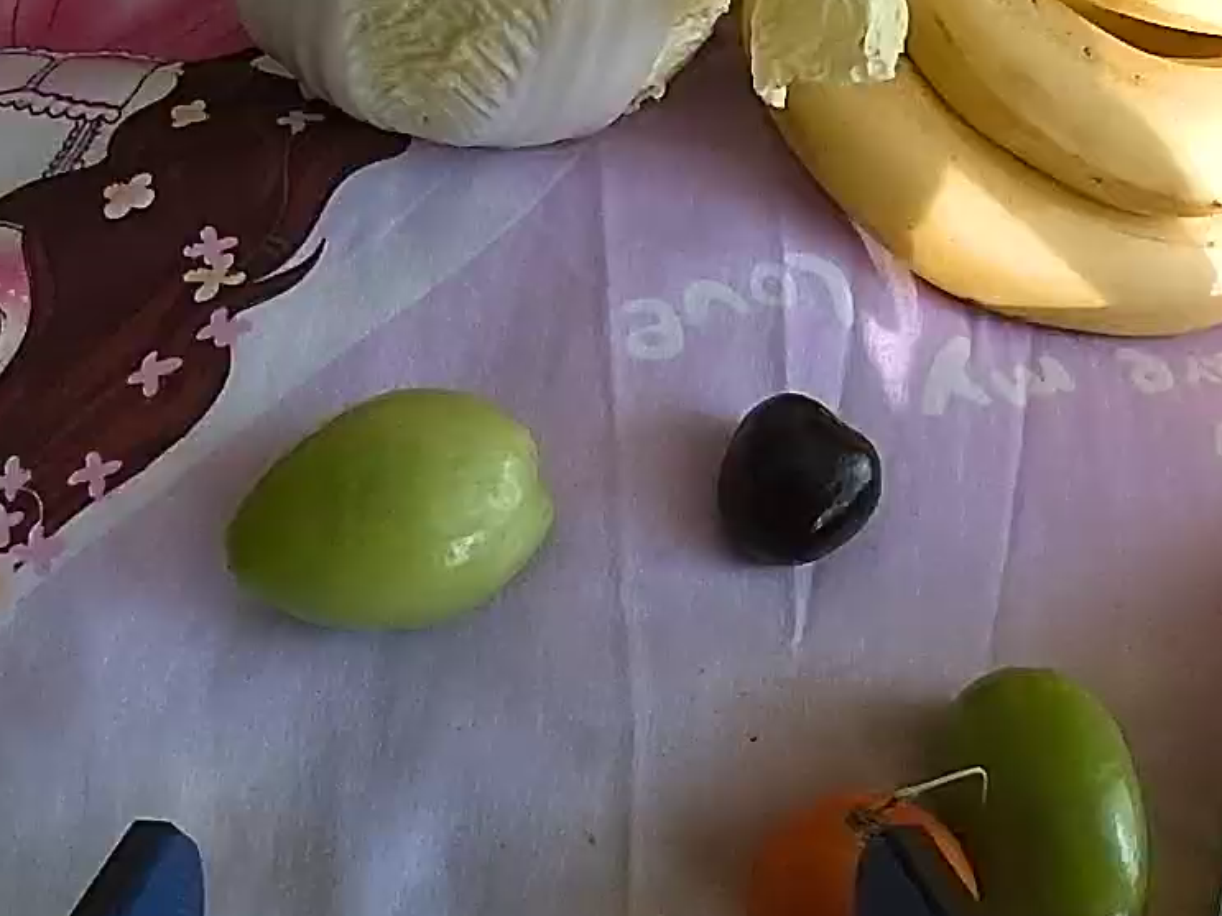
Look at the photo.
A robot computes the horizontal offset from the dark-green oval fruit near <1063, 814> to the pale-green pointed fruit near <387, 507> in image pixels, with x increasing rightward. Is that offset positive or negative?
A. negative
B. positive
A
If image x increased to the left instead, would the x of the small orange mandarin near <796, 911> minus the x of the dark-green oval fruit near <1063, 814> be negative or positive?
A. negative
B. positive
B
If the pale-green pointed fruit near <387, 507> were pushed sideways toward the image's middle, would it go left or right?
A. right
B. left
A
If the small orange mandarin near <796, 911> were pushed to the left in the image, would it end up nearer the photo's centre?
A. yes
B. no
A
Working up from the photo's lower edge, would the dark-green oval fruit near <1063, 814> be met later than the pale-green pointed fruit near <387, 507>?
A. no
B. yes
A
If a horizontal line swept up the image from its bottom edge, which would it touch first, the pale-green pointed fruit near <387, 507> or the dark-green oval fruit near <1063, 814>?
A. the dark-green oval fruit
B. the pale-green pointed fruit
A
